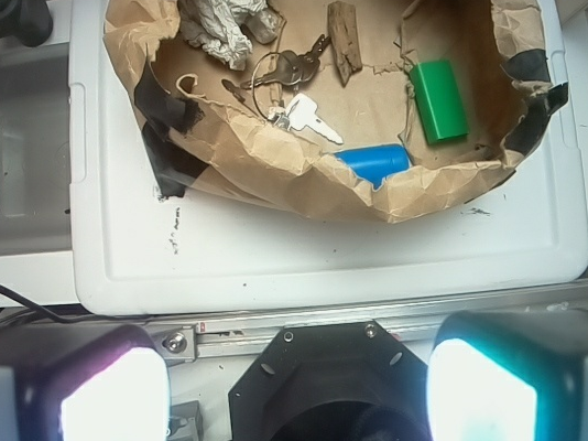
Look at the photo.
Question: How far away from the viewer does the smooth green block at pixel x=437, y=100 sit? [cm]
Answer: 27.5 centimeters

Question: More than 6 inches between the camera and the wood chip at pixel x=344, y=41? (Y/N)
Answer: Y

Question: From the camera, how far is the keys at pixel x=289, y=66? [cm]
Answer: 28.6 centimeters

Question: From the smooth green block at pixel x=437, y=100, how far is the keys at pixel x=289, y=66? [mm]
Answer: 118 millimeters

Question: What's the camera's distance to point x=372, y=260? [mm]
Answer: 282 millimeters

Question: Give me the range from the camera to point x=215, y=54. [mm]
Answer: 276 millimeters

